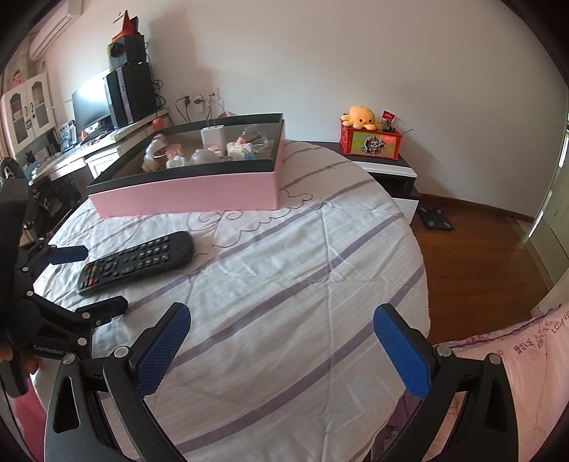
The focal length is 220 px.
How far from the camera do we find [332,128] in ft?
3.906

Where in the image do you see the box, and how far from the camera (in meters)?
(185, 198), 0.234 meters

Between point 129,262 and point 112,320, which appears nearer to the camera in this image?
point 112,320

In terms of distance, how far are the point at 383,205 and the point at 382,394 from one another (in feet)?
0.666

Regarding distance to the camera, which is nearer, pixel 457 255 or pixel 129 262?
pixel 129 262

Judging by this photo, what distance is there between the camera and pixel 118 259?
0.180 m

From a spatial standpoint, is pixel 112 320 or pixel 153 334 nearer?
pixel 153 334

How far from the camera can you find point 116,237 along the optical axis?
0.222 m

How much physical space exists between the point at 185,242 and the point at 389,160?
1206 millimetres

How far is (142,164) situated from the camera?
349mm

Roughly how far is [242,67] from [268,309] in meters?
1.346

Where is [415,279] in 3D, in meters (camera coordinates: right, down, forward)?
(0.117, 0.031, 0.163)

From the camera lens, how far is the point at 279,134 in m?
0.276

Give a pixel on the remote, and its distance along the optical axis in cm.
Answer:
(137, 263), 17.6 cm

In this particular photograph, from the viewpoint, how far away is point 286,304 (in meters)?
0.155

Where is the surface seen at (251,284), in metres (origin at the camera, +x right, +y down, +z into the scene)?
(-0.023, 0.032, 0.169)

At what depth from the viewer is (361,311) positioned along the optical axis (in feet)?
0.478

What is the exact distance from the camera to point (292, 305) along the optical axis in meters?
0.154
